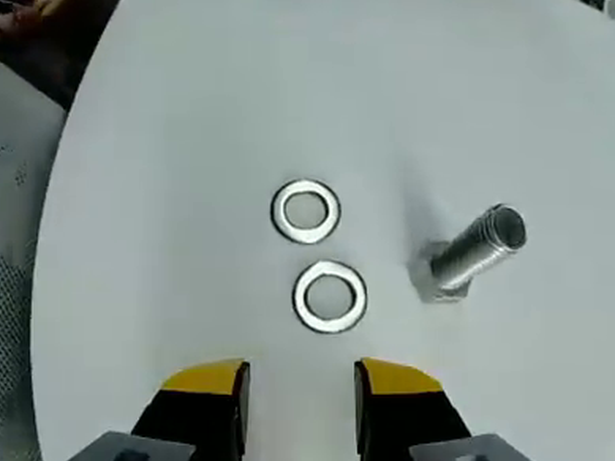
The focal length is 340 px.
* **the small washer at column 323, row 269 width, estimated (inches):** 1.4
